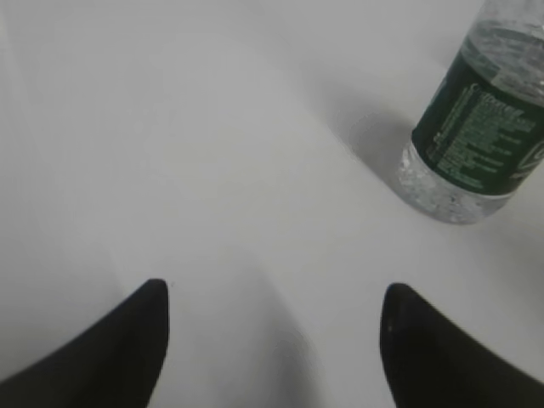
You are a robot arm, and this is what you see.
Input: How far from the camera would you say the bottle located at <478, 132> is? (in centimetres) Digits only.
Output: 16.0
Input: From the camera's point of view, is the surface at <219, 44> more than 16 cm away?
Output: Yes
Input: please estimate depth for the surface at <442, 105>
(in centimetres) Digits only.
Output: 16.9
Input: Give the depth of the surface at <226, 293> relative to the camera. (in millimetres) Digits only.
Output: 142
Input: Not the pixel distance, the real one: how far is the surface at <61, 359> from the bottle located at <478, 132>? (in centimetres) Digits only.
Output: 15.3
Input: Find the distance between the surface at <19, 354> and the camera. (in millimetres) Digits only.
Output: 116
